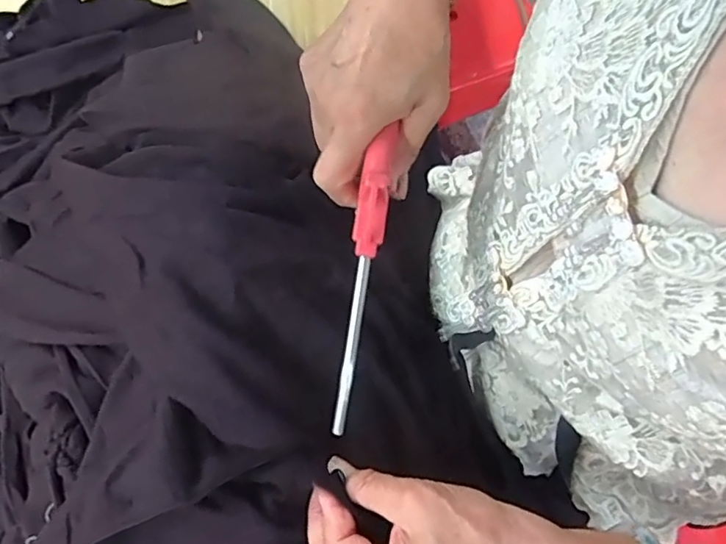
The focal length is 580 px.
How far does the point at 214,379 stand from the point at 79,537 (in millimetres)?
109

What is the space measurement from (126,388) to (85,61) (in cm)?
44.9

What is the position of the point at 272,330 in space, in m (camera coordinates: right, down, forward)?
(-0.058, 0.037, 0.373)

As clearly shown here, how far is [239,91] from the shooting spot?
468 mm

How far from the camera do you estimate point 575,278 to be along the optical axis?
0.293 meters

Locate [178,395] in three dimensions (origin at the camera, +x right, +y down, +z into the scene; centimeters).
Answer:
(-10.9, 7.3, 34.3)

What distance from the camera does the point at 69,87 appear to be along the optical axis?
0.646 metres

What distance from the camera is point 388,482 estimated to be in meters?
0.325

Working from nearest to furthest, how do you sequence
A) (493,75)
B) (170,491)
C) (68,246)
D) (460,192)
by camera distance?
1. (170,491)
2. (68,246)
3. (460,192)
4. (493,75)

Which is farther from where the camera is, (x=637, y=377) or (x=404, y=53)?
(x=404, y=53)

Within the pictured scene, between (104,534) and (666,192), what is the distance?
1.080ft

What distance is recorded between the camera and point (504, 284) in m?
0.367

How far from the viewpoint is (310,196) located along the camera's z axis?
0.431 m

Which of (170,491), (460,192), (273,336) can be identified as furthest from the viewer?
(460,192)

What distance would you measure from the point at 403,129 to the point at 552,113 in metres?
0.084

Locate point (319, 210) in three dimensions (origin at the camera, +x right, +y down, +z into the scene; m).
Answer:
(-0.032, -0.045, 0.430)

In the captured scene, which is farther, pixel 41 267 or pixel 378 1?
pixel 41 267

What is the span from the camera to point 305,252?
40.3 cm

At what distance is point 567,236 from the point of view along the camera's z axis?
0.300 metres

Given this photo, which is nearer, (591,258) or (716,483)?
(591,258)

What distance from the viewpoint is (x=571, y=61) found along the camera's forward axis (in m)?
0.278

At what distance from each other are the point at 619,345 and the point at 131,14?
0.649 metres

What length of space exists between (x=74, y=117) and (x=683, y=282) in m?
0.625
